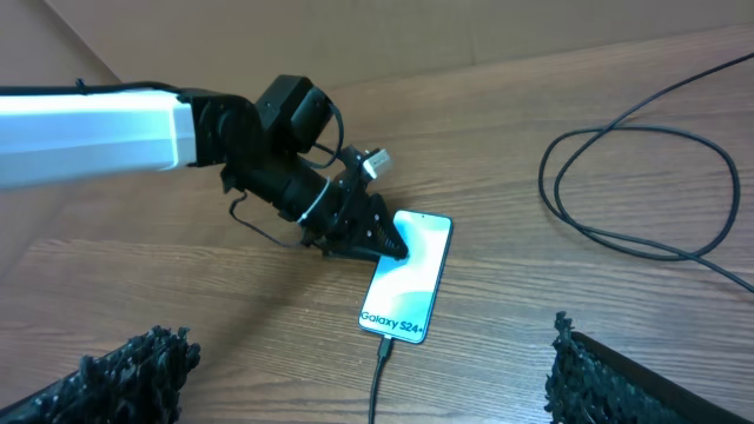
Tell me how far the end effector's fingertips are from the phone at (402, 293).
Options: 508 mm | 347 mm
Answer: 347 mm
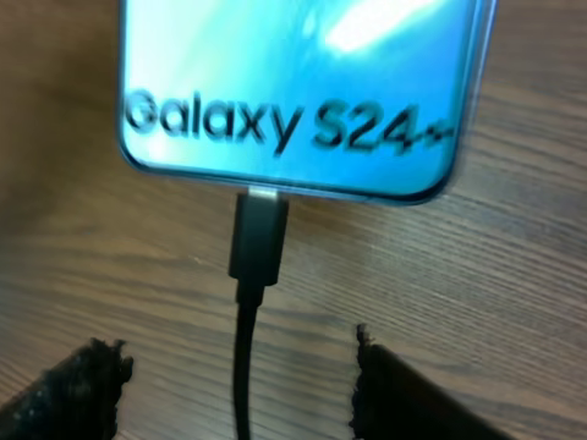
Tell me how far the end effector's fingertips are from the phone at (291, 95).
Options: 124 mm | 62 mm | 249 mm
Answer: 62 mm
